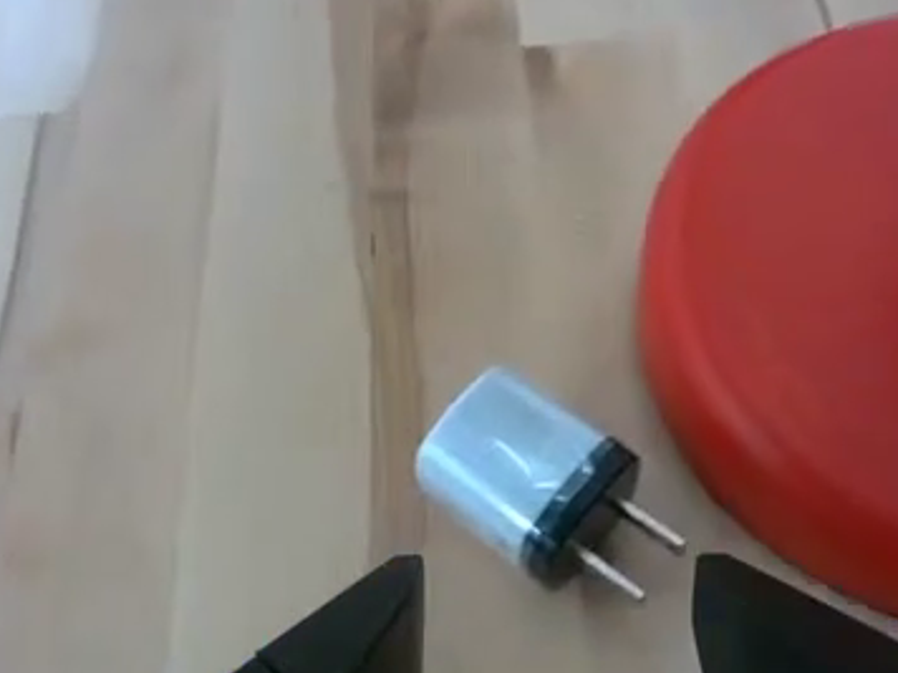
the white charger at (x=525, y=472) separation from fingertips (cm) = 4.0
